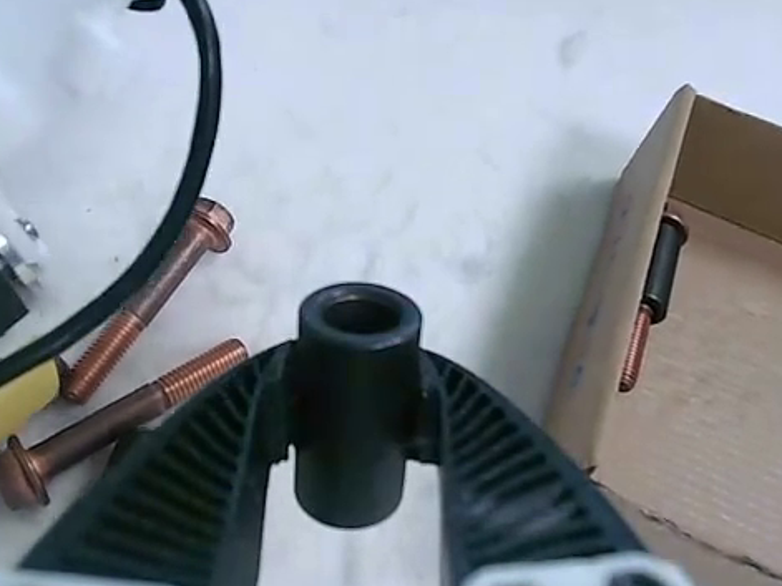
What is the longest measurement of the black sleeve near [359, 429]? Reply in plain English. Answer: I make the black sleeve near [359, 429] about 0.043 metres.
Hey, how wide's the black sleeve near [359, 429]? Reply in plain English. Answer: About 0.023 metres across.
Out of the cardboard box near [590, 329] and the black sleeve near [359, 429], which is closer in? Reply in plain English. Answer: The closer one is the black sleeve.
